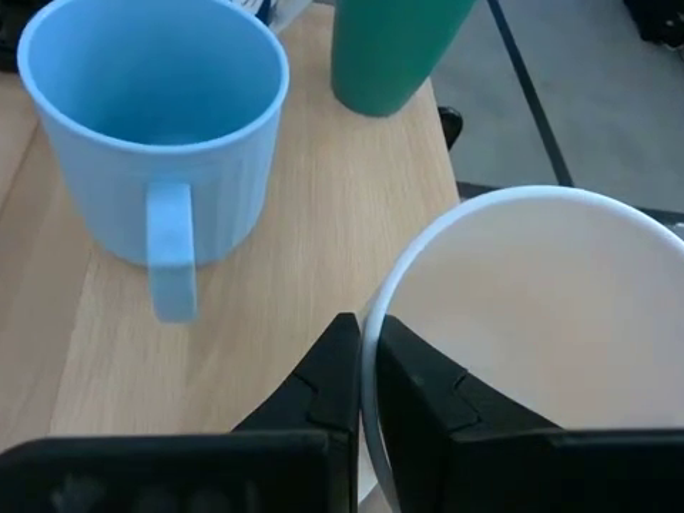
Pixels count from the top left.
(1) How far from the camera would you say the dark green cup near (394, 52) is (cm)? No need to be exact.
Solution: 25 cm
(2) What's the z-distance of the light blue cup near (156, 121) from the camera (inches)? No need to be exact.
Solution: 8 in
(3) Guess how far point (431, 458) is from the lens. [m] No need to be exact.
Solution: 0.07 m
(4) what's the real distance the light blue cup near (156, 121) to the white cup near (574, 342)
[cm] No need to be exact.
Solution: 19 cm
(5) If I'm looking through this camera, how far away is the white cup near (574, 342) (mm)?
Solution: 144 mm
